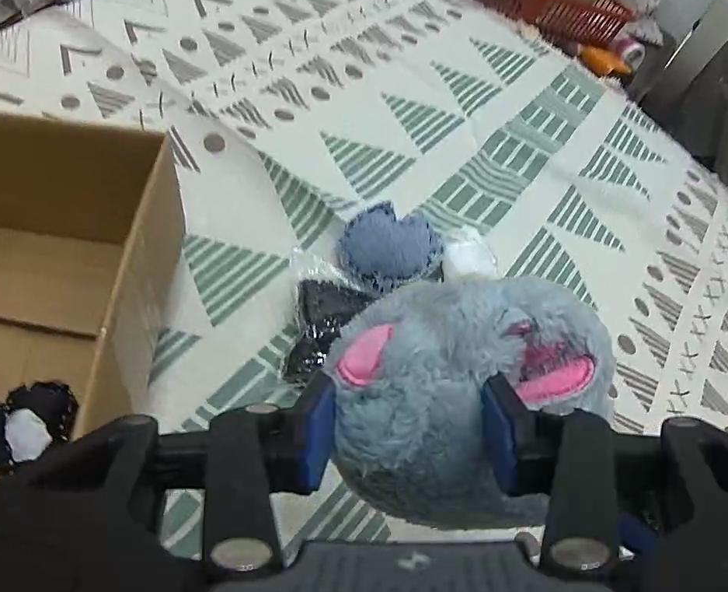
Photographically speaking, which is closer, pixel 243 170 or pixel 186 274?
pixel 186 274

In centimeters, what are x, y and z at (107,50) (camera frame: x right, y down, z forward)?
(-21.8, -19.8, 41.6)

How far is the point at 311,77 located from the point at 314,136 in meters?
0.076

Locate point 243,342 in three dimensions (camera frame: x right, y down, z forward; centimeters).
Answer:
(-6.8, 2.7, 32.2)

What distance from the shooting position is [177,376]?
30.2 centimetres

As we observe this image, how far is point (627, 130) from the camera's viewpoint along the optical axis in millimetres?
542

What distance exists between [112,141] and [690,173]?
542 millimetres

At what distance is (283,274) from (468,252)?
0.375 feet

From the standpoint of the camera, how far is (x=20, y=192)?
0.296 metres

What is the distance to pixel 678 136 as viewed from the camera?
95.6cm

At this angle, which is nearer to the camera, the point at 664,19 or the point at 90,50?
the point at 90,50

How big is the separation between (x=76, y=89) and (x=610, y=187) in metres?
0.451

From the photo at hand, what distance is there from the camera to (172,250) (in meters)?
0.297

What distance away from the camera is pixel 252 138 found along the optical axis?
41.4 cm

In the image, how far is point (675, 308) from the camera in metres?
0.422

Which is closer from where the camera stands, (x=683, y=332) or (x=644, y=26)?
(x=683, y=332)

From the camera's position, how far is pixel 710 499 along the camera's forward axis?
0.066 m

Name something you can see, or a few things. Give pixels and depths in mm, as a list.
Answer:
- bed [495,101]: 512 mm
- open cardboard box [137,273]: 240 mm
- black pouch [22,419]: 236 mm
- blue heart cushion [386,246]: 341 mm
